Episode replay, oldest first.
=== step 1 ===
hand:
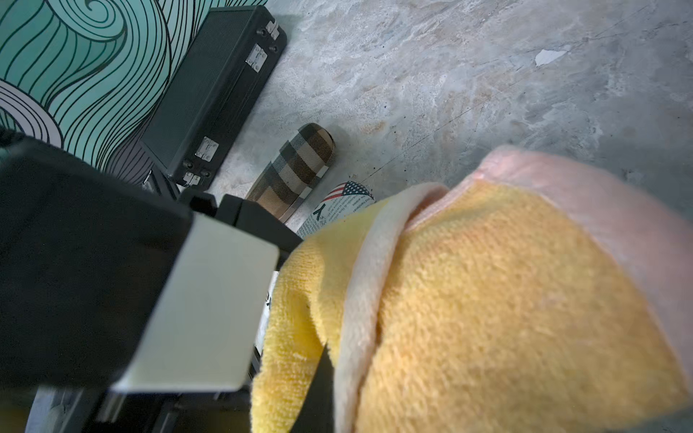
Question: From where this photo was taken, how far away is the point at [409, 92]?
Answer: I'd estimate 28.2 cm.

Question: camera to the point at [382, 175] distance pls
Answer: It's roughly 26.8 cm from the lens.

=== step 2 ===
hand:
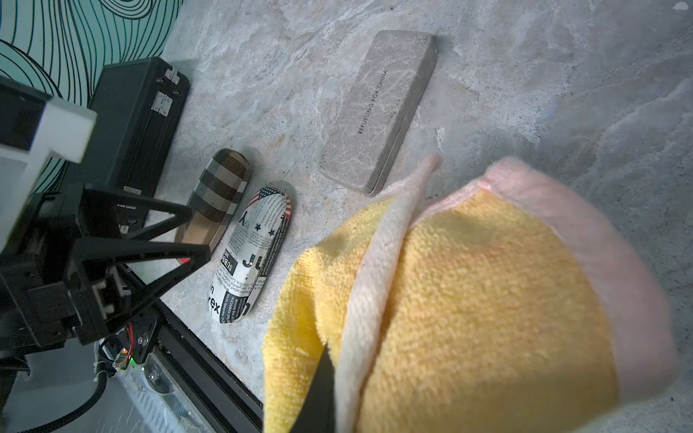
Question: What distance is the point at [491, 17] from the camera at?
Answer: Somewhere near 25.8 cm.

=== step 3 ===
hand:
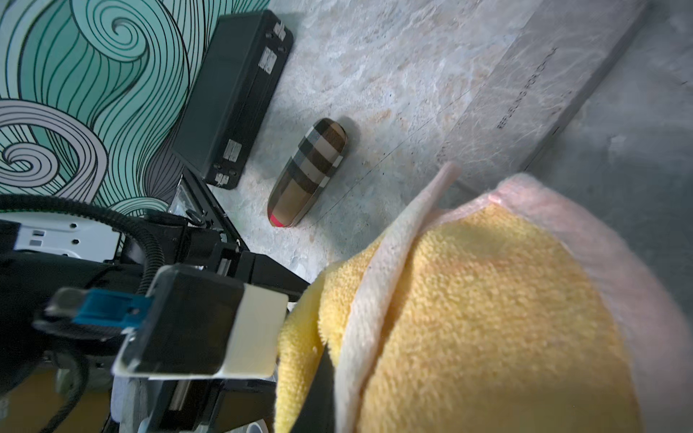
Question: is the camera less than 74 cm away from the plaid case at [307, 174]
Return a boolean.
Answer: true

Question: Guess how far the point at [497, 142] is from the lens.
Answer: It's about 20.1 cm away.

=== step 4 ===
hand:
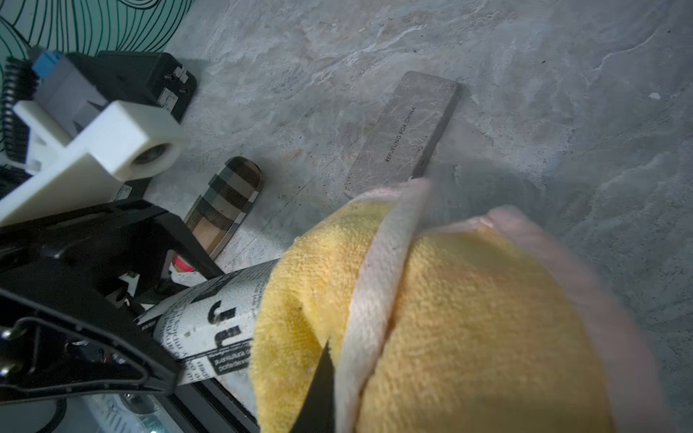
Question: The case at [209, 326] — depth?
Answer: Close to 12.0 cm.

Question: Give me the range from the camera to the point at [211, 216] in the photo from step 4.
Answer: It's 31.2 cm away.

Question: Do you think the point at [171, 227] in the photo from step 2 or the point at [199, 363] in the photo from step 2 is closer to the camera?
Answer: Should be the point at [171, 227] in the photo from step 2.

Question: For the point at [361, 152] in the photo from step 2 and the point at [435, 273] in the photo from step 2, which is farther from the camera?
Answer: The point at [361, 152] in the photo from step 2.

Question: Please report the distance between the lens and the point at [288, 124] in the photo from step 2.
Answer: It's 34.4 cm away.

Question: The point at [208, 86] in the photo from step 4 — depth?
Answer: About 45.7 cm from the camera.

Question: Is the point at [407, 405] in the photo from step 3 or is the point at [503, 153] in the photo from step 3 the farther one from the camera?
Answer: It's the point at [503, 153] in the photo from step 3.

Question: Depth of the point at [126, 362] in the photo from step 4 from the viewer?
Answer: Maybe 12.2 cm.

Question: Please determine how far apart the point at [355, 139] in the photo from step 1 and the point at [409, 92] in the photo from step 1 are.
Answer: roughly 7.9 cm

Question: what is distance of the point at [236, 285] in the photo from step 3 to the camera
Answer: It's about 9.5 cm away.

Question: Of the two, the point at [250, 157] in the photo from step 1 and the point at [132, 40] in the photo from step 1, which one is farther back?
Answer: The point at [132, 40] in the photo from step 1, I'd say.

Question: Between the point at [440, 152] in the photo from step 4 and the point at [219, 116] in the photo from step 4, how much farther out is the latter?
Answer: I'd say 12.9 cm.

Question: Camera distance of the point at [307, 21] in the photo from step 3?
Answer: 46.0 cm, roughly.

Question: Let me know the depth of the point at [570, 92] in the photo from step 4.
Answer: It's 27.2 cm away.

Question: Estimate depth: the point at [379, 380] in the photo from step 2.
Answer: 7.0 cm from the camera.

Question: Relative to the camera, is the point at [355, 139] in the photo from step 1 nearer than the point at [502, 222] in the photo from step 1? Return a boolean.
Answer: false

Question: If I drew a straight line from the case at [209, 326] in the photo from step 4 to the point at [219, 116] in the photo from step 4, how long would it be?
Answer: Approximately 40.1 cm.

